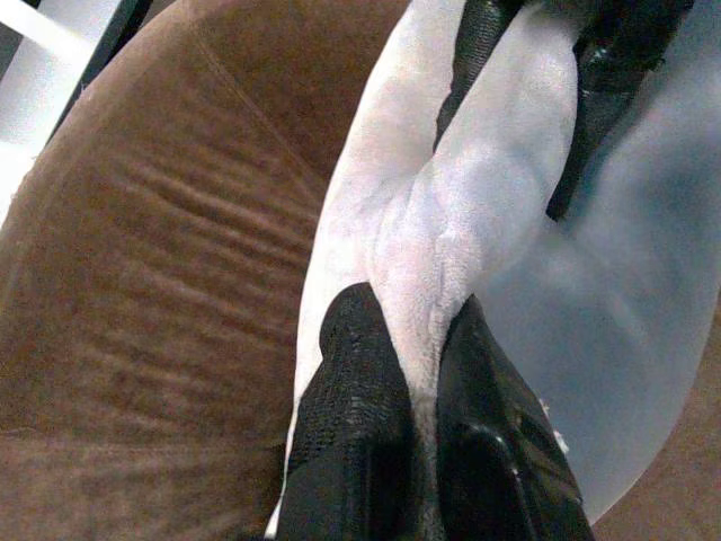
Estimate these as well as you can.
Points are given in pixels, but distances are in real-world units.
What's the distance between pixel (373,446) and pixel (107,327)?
Just about 52.1 cm.
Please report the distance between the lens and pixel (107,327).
About 49.3 cm from the camera.
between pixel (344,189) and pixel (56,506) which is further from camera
It would be pixel (56,506).
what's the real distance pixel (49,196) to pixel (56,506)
Around 31.9 cm, point to point.
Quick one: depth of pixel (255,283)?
53.2 cm, roughly.
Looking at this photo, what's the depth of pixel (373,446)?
About 5.6 cm.
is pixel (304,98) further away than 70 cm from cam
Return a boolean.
False
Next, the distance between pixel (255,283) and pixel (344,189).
42.8 cm
